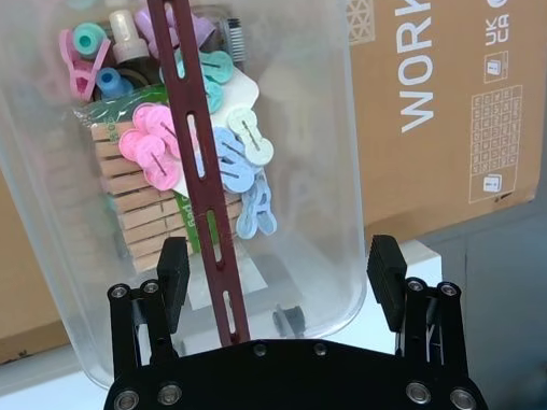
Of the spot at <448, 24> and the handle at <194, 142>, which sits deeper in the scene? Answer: the spot at <448, 24>
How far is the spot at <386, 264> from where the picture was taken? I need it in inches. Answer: 6.5 inches
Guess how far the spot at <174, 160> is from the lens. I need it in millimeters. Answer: 346 millimeters
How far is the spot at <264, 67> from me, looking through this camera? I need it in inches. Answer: 15.0 inches
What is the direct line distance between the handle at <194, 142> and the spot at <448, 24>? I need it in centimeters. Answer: 32.6 centimeters
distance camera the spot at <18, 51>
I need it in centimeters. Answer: 30.3 centimeters
